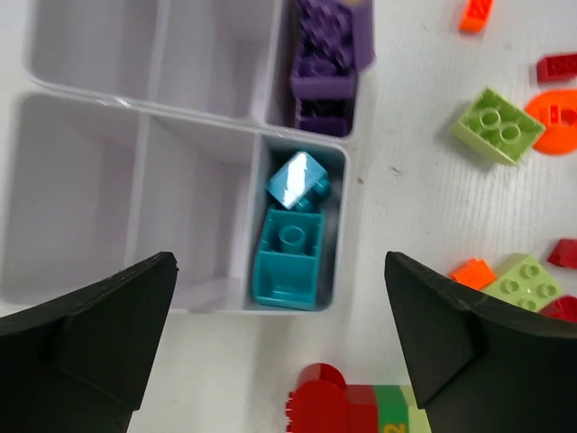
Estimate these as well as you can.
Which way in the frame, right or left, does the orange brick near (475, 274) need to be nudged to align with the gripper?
left
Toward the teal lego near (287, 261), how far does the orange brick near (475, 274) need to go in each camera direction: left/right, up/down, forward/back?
12.7 cm left, 1.6 cm up, 5.5 cm back
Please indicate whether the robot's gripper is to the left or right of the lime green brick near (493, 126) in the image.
left
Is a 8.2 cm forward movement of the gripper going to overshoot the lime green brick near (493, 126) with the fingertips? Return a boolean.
false
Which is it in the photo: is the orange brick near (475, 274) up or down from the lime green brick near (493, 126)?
down
